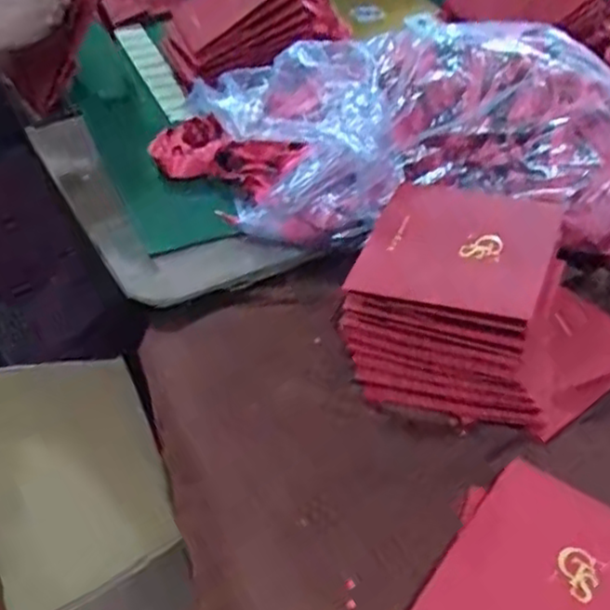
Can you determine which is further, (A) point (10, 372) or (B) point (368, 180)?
(A) point (10, 372)

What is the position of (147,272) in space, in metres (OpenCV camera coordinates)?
(-0.135, -0.027, 0.615)

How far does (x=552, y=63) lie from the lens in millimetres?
631

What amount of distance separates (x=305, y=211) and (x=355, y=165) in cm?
5.7

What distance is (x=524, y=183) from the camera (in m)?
0.597

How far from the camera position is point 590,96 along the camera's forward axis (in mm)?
614

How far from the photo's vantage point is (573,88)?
61.7 centimetres

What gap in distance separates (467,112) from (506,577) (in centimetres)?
40.3

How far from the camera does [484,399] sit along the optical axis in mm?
500

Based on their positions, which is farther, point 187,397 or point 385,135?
point 385,135

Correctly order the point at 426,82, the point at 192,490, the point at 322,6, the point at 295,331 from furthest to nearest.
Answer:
the point at 322,6, the point at 426,82, the point at 295,331, the point at 192,490

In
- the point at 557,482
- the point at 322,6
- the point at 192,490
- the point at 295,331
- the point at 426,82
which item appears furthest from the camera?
the point at 322,6

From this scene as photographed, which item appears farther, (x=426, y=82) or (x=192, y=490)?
(x=426, y=82)

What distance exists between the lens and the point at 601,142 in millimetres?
594

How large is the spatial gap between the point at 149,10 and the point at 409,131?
519mm

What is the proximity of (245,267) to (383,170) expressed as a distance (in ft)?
0.471

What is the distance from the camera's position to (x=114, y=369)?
2.802 feet

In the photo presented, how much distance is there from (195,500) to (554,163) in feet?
1.318

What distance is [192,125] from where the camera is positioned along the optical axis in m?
0.722

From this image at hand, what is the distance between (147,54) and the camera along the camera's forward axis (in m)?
0.906

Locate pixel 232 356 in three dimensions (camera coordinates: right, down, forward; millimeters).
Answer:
(-55, 40, 540)

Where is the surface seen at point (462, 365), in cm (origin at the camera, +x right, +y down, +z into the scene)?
(11.4, 4.4, 50.0)

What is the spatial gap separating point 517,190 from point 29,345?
2.169ft
